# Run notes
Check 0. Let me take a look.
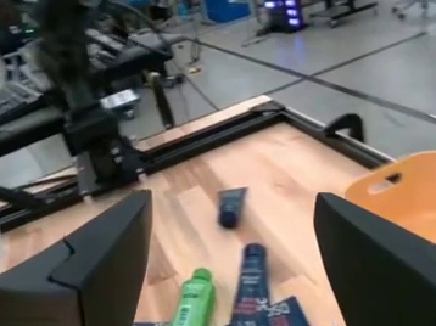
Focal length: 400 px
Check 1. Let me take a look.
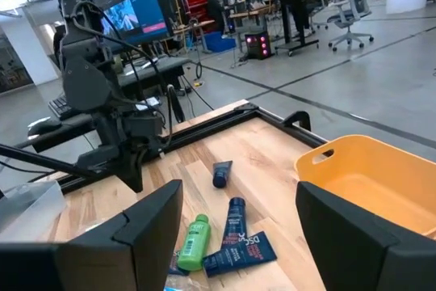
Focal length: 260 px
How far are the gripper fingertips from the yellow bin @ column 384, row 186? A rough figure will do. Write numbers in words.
Forty-two centimetres.

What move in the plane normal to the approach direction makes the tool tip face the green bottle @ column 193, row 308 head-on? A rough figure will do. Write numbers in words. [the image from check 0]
Two centimetres left and twenty-five centimetres down.

